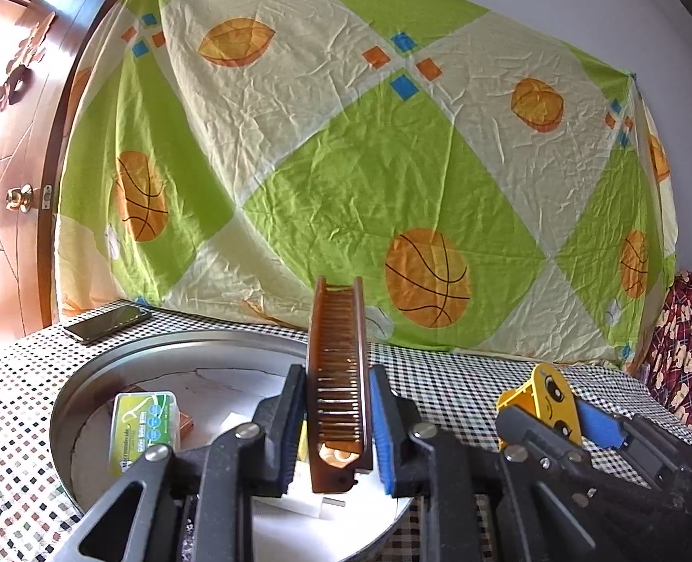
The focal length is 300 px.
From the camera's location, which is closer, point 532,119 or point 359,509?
point 359,509

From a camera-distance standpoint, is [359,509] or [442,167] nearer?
[359,509]

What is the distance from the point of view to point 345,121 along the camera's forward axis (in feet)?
1.361

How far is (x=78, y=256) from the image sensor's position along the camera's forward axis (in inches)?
16.99

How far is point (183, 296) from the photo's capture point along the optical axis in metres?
0.459

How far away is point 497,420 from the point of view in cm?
12.2

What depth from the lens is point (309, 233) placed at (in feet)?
1.483

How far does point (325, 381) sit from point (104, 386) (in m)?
0.222

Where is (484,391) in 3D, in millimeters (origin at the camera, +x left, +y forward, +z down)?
(-204, 387, 158)

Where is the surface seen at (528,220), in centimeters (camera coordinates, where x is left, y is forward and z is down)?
(-31.9, 45.0, -10.9)

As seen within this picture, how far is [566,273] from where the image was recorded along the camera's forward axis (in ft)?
1.534

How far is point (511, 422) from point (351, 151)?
1.334ft

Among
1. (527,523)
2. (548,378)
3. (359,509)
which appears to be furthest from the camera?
(359,509)

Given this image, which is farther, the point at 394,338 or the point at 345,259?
the point at 394,338

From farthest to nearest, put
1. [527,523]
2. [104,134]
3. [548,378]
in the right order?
1. [104,134]
2. [548,378]
3. [527,523]

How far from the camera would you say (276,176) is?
0.429 m

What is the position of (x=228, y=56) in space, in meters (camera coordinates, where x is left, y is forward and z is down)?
(0.194, 0.381, -0.389)

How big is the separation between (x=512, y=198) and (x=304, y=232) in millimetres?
352

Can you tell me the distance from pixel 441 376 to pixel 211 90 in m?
0.586

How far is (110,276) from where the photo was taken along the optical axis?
0.461m

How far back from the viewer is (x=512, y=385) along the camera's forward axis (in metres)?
0.410

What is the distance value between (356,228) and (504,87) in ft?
1.269

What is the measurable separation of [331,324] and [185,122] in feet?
1.621
